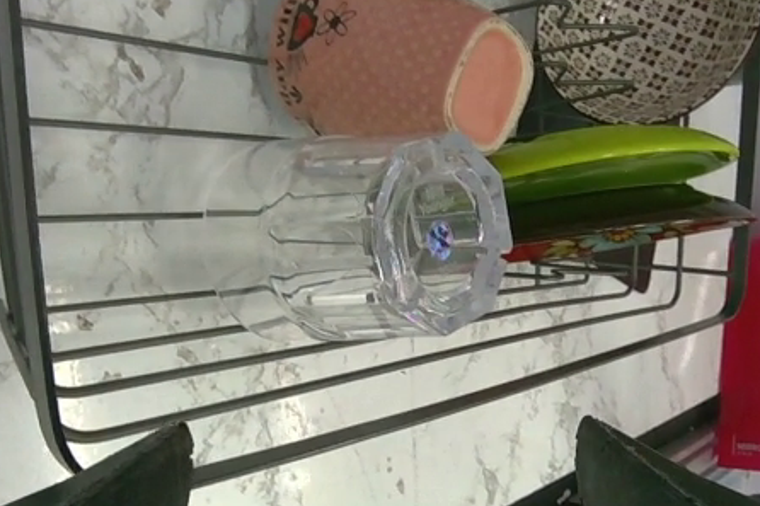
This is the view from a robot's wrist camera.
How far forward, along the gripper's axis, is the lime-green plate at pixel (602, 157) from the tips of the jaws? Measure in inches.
About 5.7in along the axis.

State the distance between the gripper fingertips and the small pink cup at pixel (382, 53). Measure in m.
It measures 0.146m.

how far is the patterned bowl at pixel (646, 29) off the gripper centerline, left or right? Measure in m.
Around 0.142m to the right.

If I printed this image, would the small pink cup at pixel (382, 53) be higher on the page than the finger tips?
Yes.

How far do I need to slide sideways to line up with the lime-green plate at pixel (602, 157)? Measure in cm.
Probably 8.5cm to the right.

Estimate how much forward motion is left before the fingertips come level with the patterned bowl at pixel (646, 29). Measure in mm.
286mm or so.

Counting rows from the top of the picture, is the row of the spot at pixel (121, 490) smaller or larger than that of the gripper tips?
The row number is larger for the spot at pixel (121, 490).

